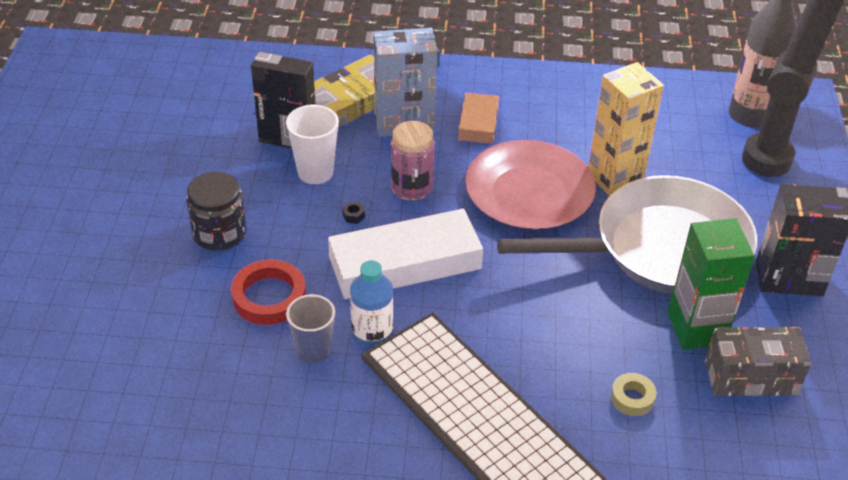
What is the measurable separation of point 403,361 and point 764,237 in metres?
0.584

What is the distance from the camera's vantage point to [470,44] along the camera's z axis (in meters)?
3.774

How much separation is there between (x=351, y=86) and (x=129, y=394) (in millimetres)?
699

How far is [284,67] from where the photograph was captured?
1.859 metres

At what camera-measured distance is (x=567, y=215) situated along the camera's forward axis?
1.845 m

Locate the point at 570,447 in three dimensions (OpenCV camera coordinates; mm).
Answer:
(194, 274, 1540)

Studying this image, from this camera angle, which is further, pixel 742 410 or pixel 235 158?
pixel 235 158

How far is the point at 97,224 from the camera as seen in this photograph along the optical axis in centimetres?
183.3

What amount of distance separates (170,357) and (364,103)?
1.976 ft

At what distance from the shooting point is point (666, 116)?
2.048m

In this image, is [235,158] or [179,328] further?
[235,158]

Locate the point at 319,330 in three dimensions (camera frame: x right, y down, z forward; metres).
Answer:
(-0.142, 0.123, 1.585)

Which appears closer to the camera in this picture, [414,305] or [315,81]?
[414,305]

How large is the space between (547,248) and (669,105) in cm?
48.7

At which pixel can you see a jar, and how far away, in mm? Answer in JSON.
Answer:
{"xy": [412, 160], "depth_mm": 1816}

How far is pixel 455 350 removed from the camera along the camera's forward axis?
1647 millimetres

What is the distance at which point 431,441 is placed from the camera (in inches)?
61.38

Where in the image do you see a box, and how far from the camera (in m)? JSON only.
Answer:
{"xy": [409, 250], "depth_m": 1.744}

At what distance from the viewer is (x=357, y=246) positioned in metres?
1.747
